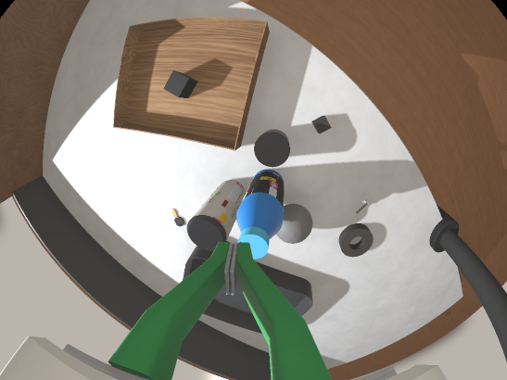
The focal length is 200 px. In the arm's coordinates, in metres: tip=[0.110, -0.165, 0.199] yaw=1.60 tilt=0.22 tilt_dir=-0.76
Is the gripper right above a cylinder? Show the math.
Cylinder: pixel (272, 148)
Going straight down, the gripper lands at: (266, 164)
Error right in the image ≈ 0.011 m
Error up in the image ≈ 0.038 m
Image right, in the arm's axes = (cos(yaw), sin(yaw)) = (cos(1.60), sin(1.60)) = (-0.029, 1.000)
Image up, in the arm's axes = (-sin(yaw), cos(yaw)) = (-1.000, -0.029)
Move = error right * image right + error up * image up = 0.011 * (-0.029, 1.000) + 0.038 * (-1.000, -0.029) = (-0.038, 0.010) m
New position = tip + move = (0.110, -0.165) + (-0.038, 0.010) = (0.072, -0.155) m
Length of the move = sqrt((-0.038)^2 + 0.010^2) = 0.039 m
Lined up (within 0.02 m)? 0.039 >= 0.02, so no
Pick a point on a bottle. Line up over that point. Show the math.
Bottle: pixel (261, 211)
Going straight down, the gripper lands at: (266, 164)
Error right in the image ≈ 0.009 m (as if seen from straight overhead; perspective puts the point's pixel left of the landing spot)
Error up in the image ≈ -0.014 m
Image right, in the arm's axes = (cos(yaw), sin(yaw)) = (cos(1.60), sin(1.60)) = (-0.029, 1.000)
Image up, in the arm's axes = (-sin(yaw), cos(yaw)) = (-1.000, -0.029)
Move = error right * image right + error up * image up = 0.009 * (-0.029, 1.000) + (-0.014) * (-1.000, -0.029) = (0.014, 0.009) m
New position = tip + move = (0.110, -0.165) + (0.014, 0.009) = (0.124, -0.156) m
Length of the move = sqrt(0.014^2 + 0.009^2) = 0.017 m
Lined up before moving (within 0.02 m)? 0.017 < 0.02, so yes
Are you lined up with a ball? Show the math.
Ball: pixel (295, 223)
Going straight down, the gripper lands at: (266, 164)
Error right in the image ≈ 0.053 m
Error up in the image ≈ -0.070 m
Image right, in the arm's axes = (cos(yaw), sin(yaw)) = (cos(1.60), sin(1.60)) = (-0.029, 1.000)
Image up, in the arm's axes = (-sin(yaw), cos(yaw)) = (-1.000, -0.029)
Move = error right * image right + error up * image up = 0.053 * (-0.029, 1.000) + (-0.070) * (-1.000, -0.029) = (0.068, 0.055) m
New position = tip + move = (0.110, -0.165) + (0.068, 0.055) = (0.178, -0.110) m
Length of the move = sqrt(0.068^2 + 0.055^2) = 0.087 m
Lined up (within 0.02 m)? 0.087 >= 0.02, so no
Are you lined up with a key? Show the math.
Key: pixel (177, 219)
Going straight down, the gripper lands at: (266, 164)
Error right in the image ≈ -0.182 m
Error up in the image ≈ -0.124 m
Image right, in the arm's axes = (cos(yaw), sin(yaw)) = (cos(1.60), sin(1.60)) = (-0.029, 1.000)
Image up, in the arm's axes = (-sin(yaw), cos(yaw)) = (-1.000, -0.029)
Move = error right * image right + error up * image up = -0.182 * (-0.029, 1.000) + (-0.124) * (-1.000, -0.029) = (0.129, -0.178) m
New position = tip + move = (0.110, -0.165) + (0.129, -0.178) = (0.239, -0.343) m
Length of the move = sqrt(0.129^2 + (-0.178)^2) = 0.220 m
Lined up (within 0.02 m)? 0.220 >= 0.02, so no
